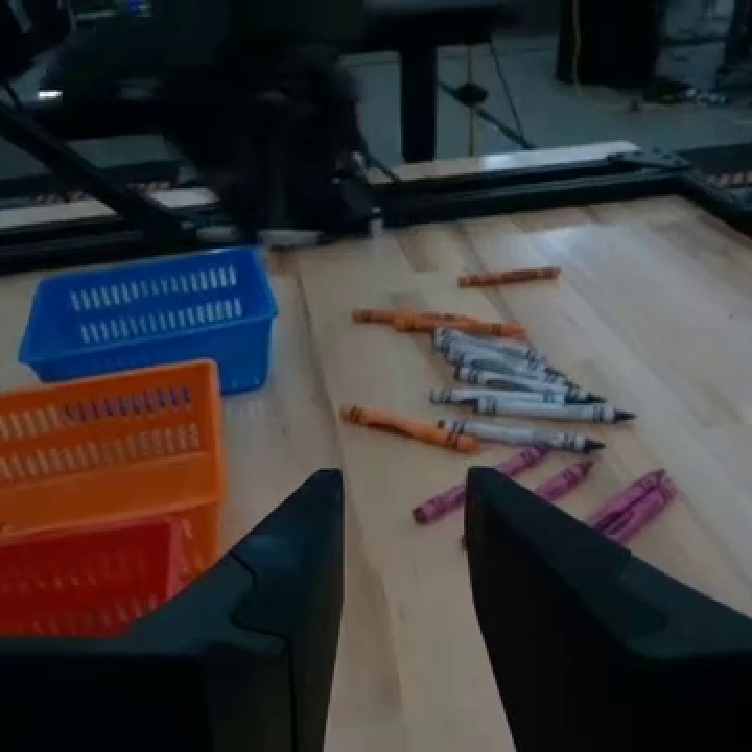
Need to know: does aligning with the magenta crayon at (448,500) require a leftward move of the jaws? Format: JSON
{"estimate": false}

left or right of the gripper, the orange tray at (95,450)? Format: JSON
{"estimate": "left"}

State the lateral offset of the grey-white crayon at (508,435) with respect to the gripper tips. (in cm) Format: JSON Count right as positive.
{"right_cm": 8.5}

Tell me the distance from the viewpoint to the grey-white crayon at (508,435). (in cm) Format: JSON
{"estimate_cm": 38.2}

